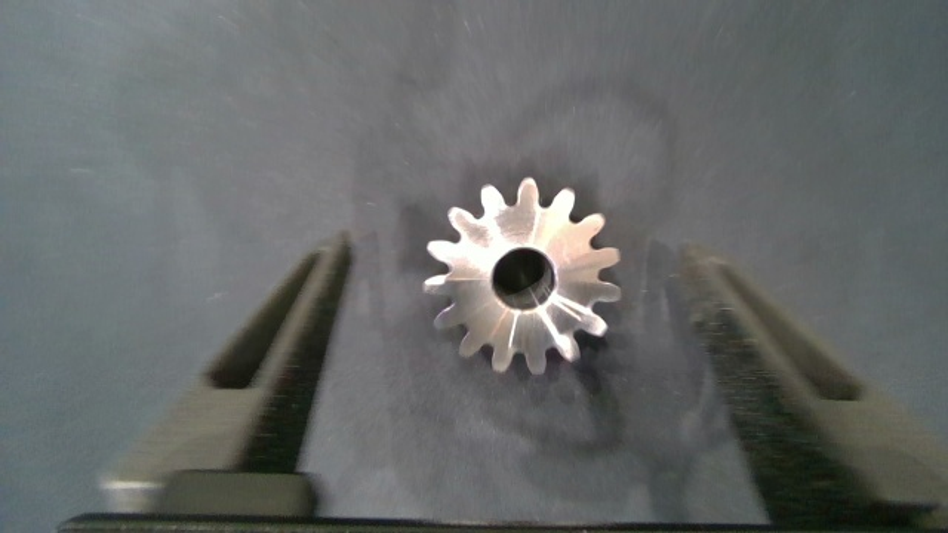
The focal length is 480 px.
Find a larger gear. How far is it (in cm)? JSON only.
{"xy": [505, 295], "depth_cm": 13.1}
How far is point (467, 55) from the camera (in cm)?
14.4
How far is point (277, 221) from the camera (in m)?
0.151
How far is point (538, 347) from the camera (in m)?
0.124
